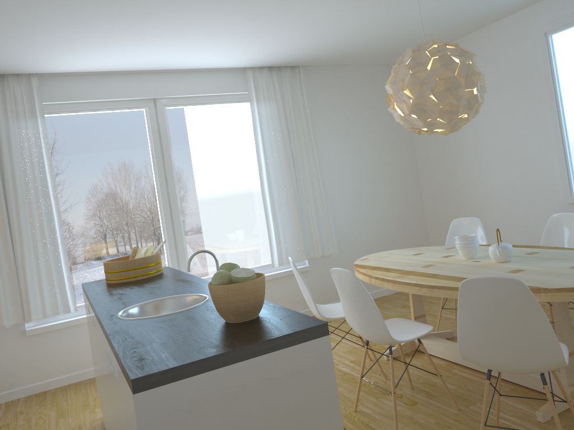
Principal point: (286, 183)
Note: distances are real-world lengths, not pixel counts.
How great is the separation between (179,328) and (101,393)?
5.14 feet

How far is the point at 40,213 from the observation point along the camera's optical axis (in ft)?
13.8

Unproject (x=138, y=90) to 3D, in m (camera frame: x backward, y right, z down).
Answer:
(-4.74, -1.42, -0.89)

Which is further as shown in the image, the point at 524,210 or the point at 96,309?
the point at 524,210

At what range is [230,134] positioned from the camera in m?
5.20

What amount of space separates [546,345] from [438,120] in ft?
4.96

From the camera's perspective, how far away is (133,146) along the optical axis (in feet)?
15.7

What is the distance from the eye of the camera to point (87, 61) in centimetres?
418

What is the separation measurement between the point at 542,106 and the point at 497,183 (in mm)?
917

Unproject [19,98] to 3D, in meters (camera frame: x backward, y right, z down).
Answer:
(-4.24, -2.28, -0.73)

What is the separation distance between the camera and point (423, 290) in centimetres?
287

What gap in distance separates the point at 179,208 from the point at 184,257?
1.61 feet

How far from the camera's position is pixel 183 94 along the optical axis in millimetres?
4925

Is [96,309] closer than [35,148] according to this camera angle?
Yes

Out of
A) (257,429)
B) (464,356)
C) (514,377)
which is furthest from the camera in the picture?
(514,377)

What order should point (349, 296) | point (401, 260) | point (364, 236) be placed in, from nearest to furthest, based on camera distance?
point (349, 296) < point (401, 260) < point (364, 236)

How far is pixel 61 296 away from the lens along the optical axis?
4.25m

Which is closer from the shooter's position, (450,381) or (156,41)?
(450,381)

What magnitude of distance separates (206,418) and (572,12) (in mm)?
4358

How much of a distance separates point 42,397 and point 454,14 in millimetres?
4782

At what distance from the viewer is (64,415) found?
3.61 m

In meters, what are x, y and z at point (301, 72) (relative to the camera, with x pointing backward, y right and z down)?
(-5.44, 0.16, -1.22)

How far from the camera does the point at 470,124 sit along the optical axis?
17.4ft
